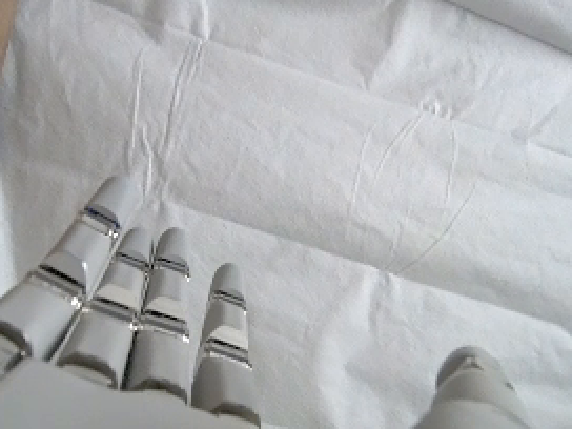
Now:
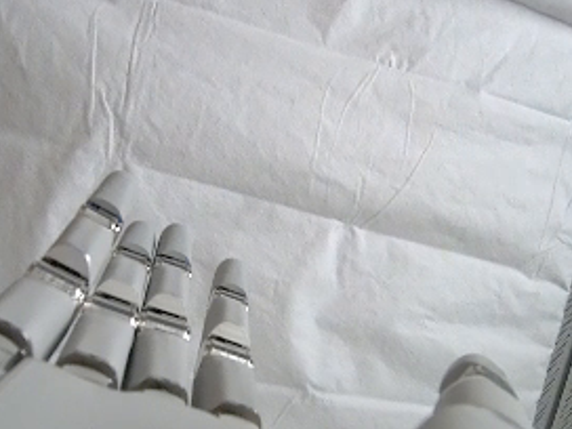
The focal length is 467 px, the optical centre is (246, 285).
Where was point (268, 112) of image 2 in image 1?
[306, 156]
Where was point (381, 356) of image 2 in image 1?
[411, 408]
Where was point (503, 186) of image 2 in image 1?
[548, 239]
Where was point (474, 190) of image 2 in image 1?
[516, 242]
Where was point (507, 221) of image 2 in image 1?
[551, 276]
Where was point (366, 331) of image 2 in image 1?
[397, 381]
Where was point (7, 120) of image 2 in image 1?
[50, 155]
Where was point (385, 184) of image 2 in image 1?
[424, 232]
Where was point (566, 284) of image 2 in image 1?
out of view
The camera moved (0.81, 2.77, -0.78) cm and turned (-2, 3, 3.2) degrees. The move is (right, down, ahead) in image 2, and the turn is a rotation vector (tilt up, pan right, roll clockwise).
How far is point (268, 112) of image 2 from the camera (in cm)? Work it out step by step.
In image 1: (306, 156)
Lens distortion: small, but non-square pixels can throw off triangulation
Depth by eye ≈ 57.2 cm
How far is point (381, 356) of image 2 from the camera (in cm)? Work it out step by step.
In image 1: (411, 408)
Lens distortion: small, but non-square pixels can throw off triangulation
Depth by eye ≈ 67.6 cm
